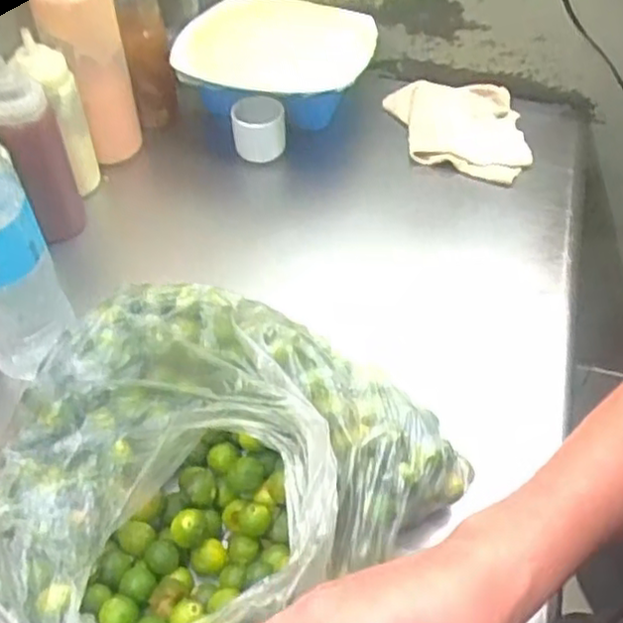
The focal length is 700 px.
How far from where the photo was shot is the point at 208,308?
57.1cm

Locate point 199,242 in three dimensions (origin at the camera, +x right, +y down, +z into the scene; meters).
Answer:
(-0.138, -0.085, 0.873)

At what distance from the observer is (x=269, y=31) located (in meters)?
0.858

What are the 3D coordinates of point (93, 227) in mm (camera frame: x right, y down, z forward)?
(-239, -92, 775)

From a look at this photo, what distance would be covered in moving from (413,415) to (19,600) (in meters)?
0.293

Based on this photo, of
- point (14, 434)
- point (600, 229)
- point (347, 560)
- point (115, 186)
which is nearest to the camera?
point (347, 560)

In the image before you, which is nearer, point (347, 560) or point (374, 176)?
point (347, 560)

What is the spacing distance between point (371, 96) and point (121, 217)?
13.56 inches

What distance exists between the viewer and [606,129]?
91.6 cm

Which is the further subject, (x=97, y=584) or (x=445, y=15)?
(x=445, y=15)

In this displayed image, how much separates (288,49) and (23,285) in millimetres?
488

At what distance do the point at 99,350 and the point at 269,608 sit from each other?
0.793 feet

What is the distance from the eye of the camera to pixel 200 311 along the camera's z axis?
572mm

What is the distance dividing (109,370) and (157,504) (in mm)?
109

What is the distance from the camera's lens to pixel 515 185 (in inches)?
31.74

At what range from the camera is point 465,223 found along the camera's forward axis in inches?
32.52

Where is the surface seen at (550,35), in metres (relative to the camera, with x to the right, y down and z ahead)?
(0.284, -0.329, 0.829)

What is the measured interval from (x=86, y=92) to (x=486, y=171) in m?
0.447

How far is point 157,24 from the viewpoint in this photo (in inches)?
30.82

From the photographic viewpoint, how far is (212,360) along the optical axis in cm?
54.0

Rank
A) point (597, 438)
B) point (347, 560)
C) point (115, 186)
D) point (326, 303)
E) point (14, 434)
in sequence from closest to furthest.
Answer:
1. point (597, 438)
2. point (347, 560)
3. point (14, 434)
4. point (115, 186)
5. point (326, 303)

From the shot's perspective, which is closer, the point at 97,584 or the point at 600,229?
the point at 97,584

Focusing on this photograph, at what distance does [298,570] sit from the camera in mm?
435
